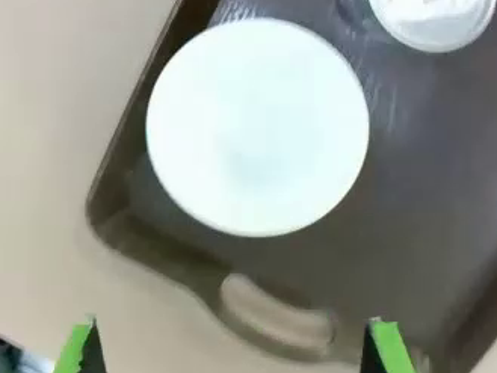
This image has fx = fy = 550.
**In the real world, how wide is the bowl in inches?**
4.5in.

